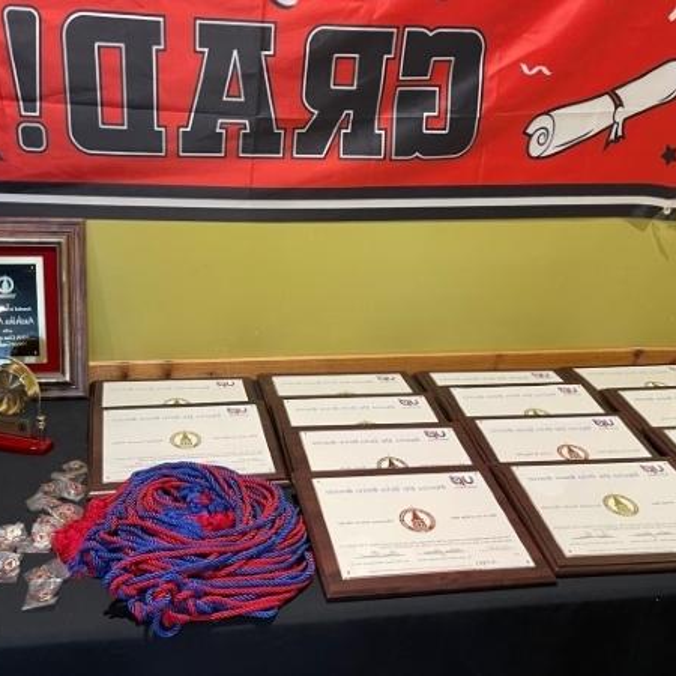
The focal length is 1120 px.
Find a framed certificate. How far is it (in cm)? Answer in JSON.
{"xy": [415, 535], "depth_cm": 135.8}
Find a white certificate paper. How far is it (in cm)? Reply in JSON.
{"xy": [624, 508], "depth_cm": 142.2}
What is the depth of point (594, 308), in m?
1.844
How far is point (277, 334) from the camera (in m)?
1.770
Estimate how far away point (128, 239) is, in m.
1.656
